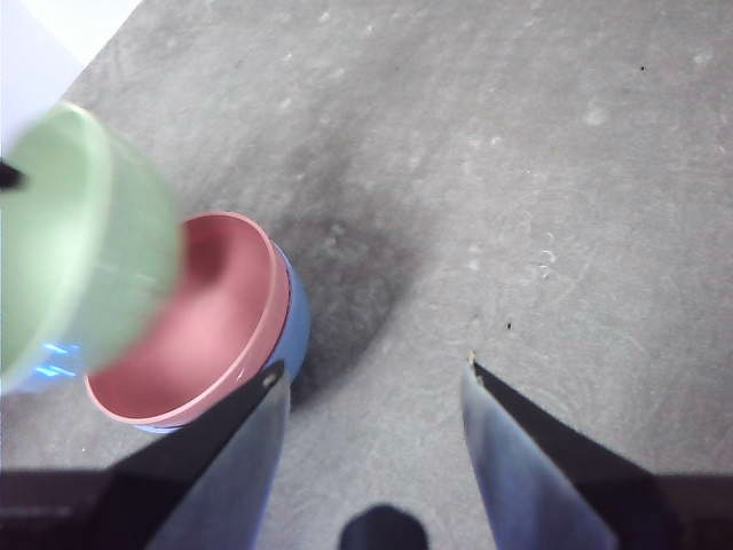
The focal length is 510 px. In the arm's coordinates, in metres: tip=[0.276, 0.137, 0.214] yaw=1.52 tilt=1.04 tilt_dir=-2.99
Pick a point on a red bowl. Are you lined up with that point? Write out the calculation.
Red bowl: pixel (196, 334)
Going straight down, the gripper lands at: (491, 525)
Gap right in the image ~ -0.196 m
Gap up in the image ~ 0.133 m
Image right, in the arm's axes = (cos(yaw), sin(yaw)) = (cos(1.52), sin(1.52)) = (0.051, 0.999)
Image up, in the arm's axes = (-sin(yaw), cos(yaw)) = (-0.999, 0.051)
Move = gap right * image right + gap up * image up = -0.196 * (0.051, 0.999) + 0.133 * (-0.999, 0.051) = (-0.143, -0.189) m
New position = tip + move = (0.276, 0.137) + (-0.143, -0.189) = (0.133, -0.052) m
Length of the move = sqrt((-0.143)**2 + (-0.189)**2) = 0.237 m
Lined up (within 0.02 m)? 0.237 >= 0.02, so no
